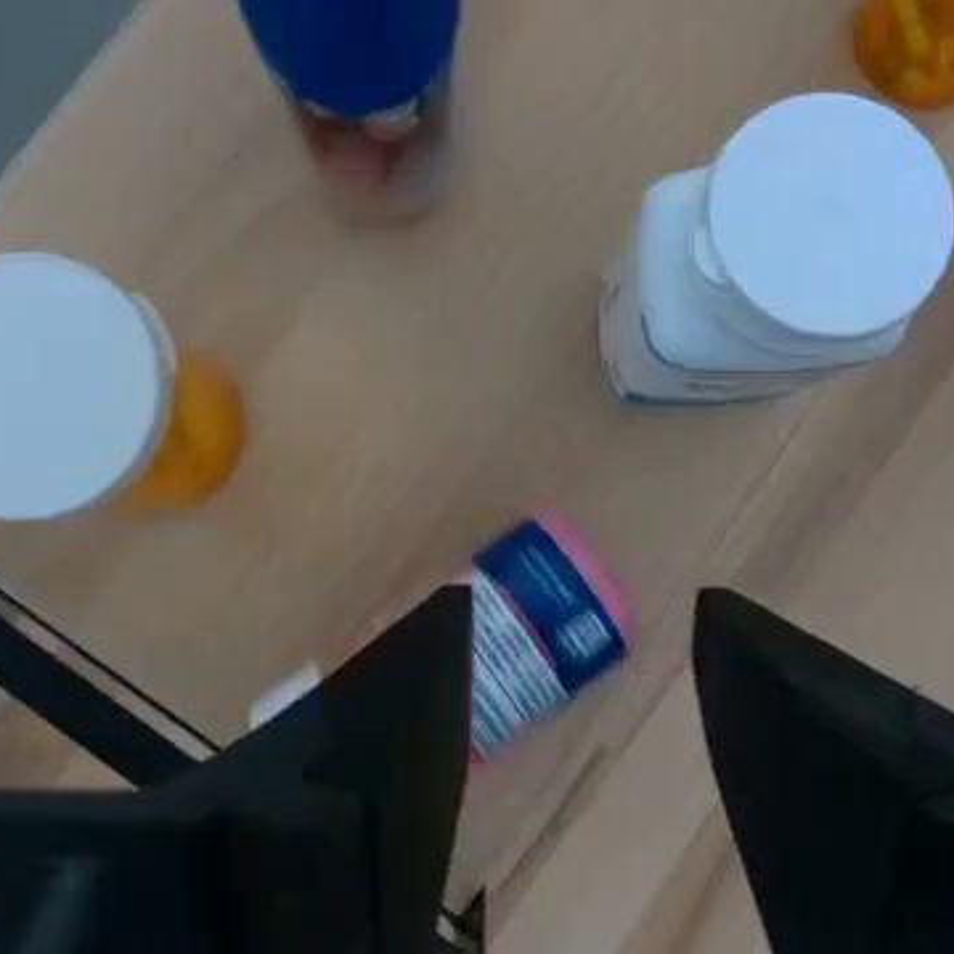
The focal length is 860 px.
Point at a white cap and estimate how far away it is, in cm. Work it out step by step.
Pixel: (27, 380)
Edges: (29, 253), (29, 518)
Size in pixels = 518 − 253 = 265 px
Real size ≈ 4.4 cm
Distance from the camera = focal length × real size / size in pixels = 860 × 4.4 / 265 = 14.3 cm
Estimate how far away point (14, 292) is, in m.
0.141
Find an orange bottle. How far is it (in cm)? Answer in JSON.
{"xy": [934, 43], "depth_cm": 20.1}
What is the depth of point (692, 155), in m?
0.216
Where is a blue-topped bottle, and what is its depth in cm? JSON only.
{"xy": [359, 54], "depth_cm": 13.8}
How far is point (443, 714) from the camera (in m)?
0.081
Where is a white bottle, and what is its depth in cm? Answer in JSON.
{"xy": [775, 274], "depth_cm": 12.9}
